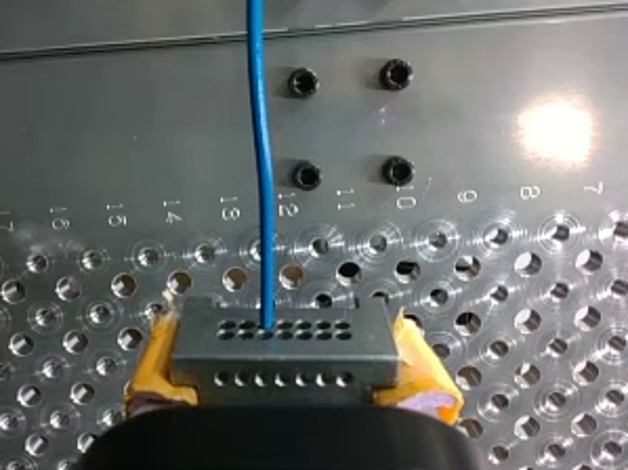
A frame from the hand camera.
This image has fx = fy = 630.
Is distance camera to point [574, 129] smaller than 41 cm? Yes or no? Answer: Yes
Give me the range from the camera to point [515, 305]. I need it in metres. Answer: Roughly 0.223 m
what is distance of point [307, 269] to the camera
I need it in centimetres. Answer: Roughly 22.1 cm
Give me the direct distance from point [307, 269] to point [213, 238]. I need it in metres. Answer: Roughly 0.035 m
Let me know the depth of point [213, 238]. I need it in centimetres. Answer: Roughly 21.8 cm
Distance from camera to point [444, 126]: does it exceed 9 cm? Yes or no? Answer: Yes
